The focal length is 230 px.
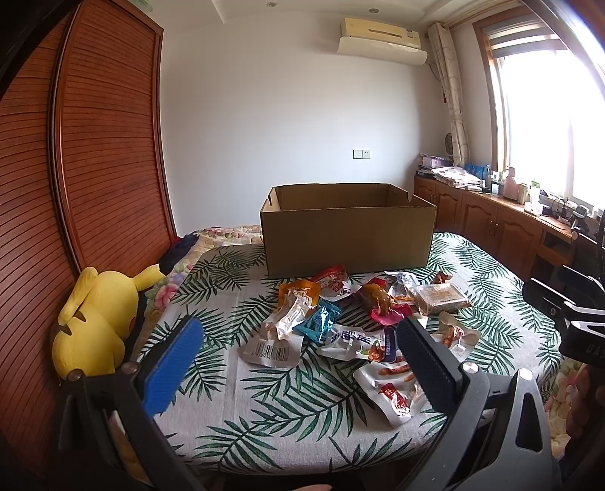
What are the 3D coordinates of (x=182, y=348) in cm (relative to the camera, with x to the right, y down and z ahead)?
(-5.1, 4.3, 8.5)

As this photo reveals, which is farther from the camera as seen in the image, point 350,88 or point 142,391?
point 350,88

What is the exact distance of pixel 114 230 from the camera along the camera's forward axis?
0.686 m

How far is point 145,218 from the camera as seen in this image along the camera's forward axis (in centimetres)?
92.5

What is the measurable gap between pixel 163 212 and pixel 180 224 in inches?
45.66

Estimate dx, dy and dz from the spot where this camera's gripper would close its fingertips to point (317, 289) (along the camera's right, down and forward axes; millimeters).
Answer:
(27, 26, 223)

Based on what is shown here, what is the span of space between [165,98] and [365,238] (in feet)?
7.732

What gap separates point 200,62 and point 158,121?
120.4cm

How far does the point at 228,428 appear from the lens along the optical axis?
16.1 cm

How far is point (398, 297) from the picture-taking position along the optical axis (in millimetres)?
315

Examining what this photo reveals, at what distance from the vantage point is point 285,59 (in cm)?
157.8

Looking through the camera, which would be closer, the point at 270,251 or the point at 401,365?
the point at 401,365

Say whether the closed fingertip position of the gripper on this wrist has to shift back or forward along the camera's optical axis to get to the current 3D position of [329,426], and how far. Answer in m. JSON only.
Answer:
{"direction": "forward", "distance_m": 0.033}

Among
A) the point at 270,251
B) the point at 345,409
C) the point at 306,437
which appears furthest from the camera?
the point at 270,251

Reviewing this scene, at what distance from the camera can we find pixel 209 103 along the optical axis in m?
1.691

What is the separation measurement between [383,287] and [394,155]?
2114 millimetres

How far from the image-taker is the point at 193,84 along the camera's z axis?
1.581 meters

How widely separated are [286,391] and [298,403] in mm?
19

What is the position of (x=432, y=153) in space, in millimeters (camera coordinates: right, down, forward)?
(1381, -1018, 2008)

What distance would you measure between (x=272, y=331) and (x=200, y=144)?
2116 millimetres

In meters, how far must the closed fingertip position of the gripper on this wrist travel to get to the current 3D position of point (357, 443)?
0.140

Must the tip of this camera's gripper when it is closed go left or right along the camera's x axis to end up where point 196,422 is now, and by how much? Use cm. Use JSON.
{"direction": "left", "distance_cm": 10.1}

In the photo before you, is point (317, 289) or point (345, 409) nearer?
point (345, 409)

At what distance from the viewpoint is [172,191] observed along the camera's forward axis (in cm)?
200.4

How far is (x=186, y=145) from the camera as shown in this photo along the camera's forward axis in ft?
6.024

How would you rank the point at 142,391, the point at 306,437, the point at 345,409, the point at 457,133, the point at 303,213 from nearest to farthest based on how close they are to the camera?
the point at 142,391 → the point at 306,437 → the point at 345,409 → the point at 303,213 → the point at 457,133

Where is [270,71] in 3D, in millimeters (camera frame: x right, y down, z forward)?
(-269, -1603, 1624)
